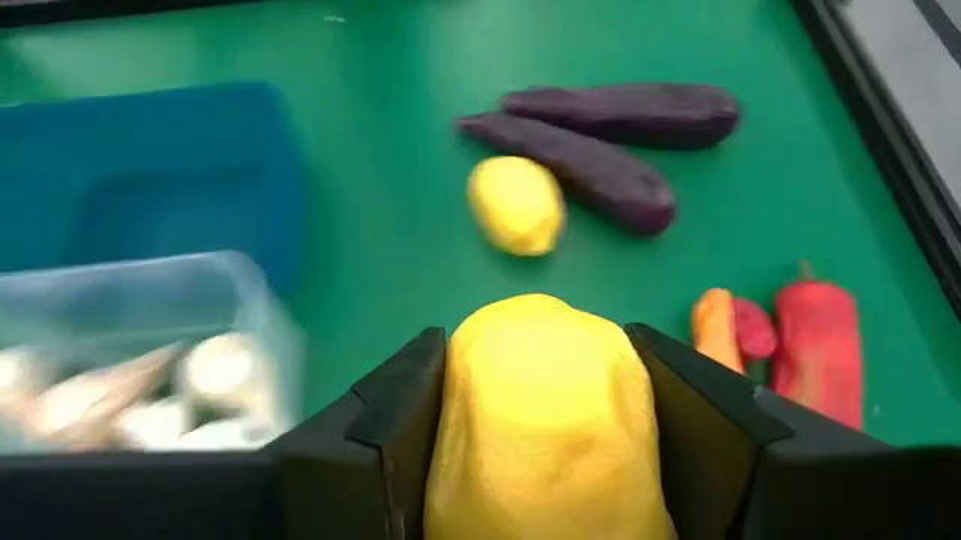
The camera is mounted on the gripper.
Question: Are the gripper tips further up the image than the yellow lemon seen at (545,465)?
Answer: Yes

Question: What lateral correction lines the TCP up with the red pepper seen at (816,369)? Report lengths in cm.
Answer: Right: 18.0cm

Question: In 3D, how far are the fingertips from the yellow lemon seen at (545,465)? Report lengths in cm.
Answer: Roughly 3.7cm

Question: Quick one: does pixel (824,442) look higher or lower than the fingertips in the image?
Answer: Lower

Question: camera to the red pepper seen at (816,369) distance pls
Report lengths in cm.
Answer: Roughly 27.6cm

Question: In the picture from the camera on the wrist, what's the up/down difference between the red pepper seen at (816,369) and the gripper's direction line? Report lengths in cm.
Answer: Down: 9.3cm

